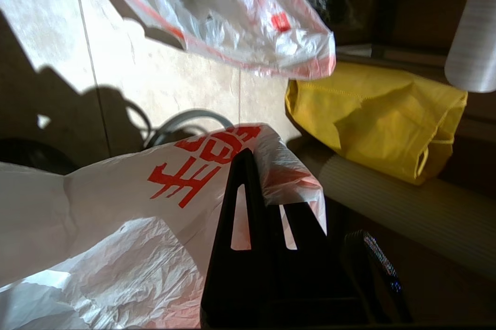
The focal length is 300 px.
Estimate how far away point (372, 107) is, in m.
0.630
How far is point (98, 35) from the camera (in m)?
0.451
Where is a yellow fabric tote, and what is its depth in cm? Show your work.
Location: (379, 121)
Opposite edges: (288, 86), (453, 142)
Size in the image = sqrt((453 - 288)^2 + (142 - 86)^2) = 174 px
Actual size ≈ 36.7 cm
Distance = focal length * actual size / size in the image = 300 * 36.7 / 174 = 63.3 cm
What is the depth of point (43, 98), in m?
0.437
